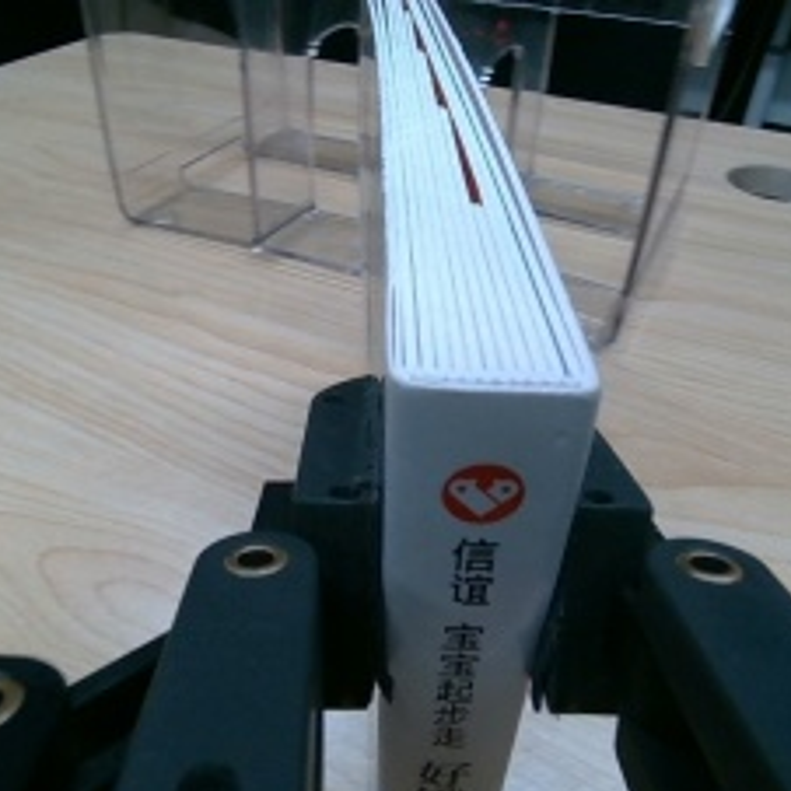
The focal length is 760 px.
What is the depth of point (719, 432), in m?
0.252
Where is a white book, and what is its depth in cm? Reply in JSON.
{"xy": [488, 376], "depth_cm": 6.1}
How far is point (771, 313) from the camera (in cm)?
30.9
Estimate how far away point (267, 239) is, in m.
0.341
